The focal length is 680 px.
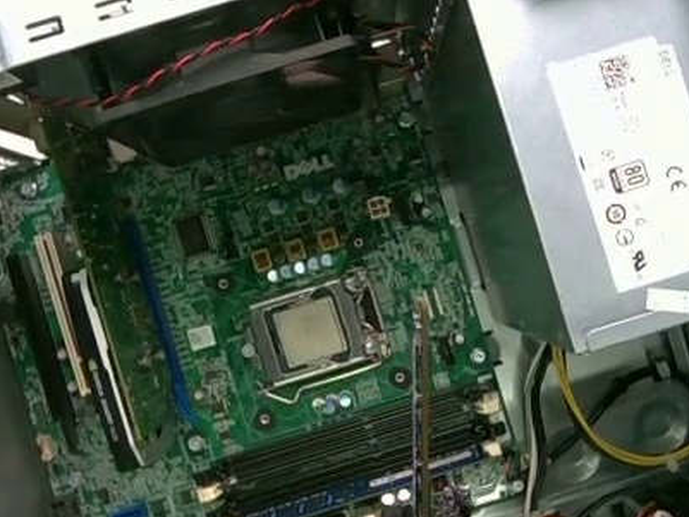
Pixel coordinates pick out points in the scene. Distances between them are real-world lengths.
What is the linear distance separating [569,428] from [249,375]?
0.18m

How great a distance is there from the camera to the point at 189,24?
0.713 feet

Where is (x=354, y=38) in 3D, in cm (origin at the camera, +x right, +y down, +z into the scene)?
(0.4, -7.2, 22.4)

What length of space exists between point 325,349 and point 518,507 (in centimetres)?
13.5

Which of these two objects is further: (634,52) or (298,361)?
(298,361)

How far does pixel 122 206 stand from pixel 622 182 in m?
0.25

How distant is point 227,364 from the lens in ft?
1.19

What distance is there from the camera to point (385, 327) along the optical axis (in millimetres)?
362

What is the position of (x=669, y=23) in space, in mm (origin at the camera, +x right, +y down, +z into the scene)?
(107, -78, 219)

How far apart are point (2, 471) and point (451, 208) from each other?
26.0 cm

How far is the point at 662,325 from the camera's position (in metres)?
0.22

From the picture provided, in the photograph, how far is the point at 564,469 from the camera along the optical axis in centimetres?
36.3

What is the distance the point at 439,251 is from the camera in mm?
363

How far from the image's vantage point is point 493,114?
0.23 metres

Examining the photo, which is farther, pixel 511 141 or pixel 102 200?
pixel 102 200

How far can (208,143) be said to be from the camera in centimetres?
29.8

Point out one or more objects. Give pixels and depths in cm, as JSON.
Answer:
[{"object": "blue strip", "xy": [346, 493], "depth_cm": 34.4}, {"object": "power supply", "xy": [605, 155], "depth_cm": 21.9}, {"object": "processor socket", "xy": [304, 335], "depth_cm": 35.8}]

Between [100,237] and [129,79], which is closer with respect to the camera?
[129,79]
